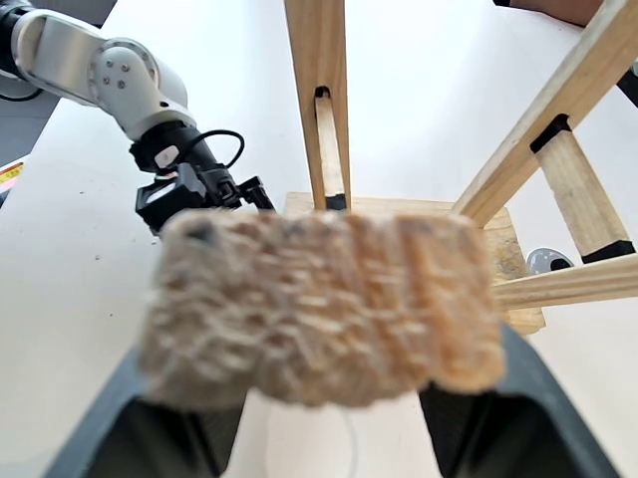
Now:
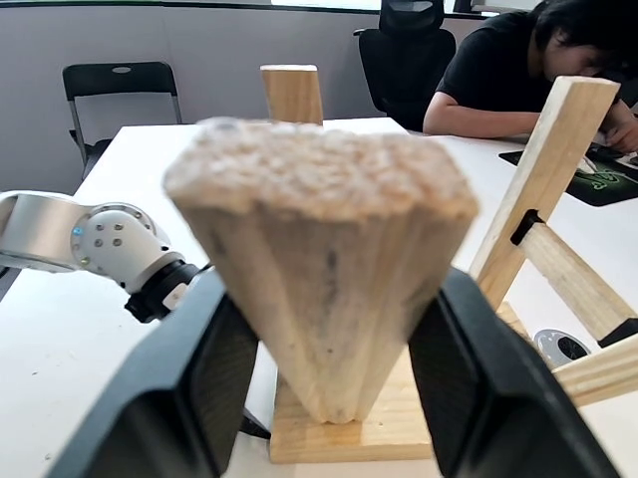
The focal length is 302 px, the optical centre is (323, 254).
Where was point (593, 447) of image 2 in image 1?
on the gripper
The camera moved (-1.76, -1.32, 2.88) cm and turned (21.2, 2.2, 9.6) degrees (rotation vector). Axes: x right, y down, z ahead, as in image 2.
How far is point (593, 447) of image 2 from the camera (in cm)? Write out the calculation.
Same point in image 1: it moves with the camera, so can't triangulate
Depth by eye ≈ 4.3 cm
